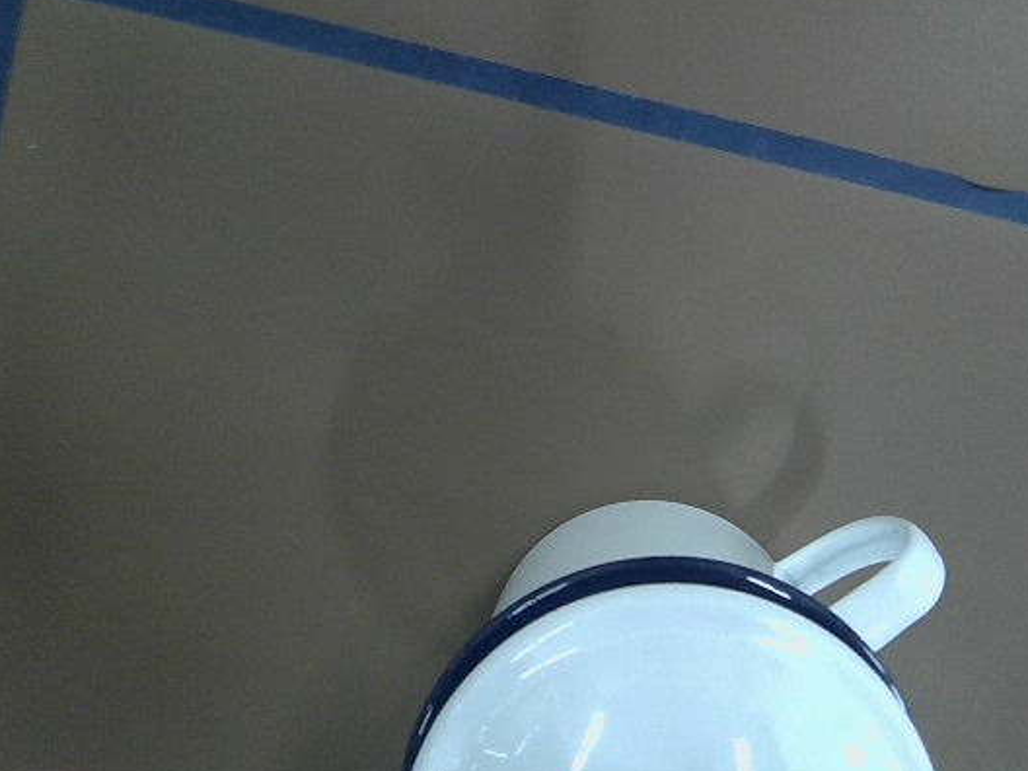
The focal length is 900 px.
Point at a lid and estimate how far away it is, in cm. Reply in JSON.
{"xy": [676, 727], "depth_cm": 16.0}
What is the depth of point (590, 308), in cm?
27.7
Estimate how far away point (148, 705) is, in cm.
28.5
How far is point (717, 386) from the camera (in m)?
0.28
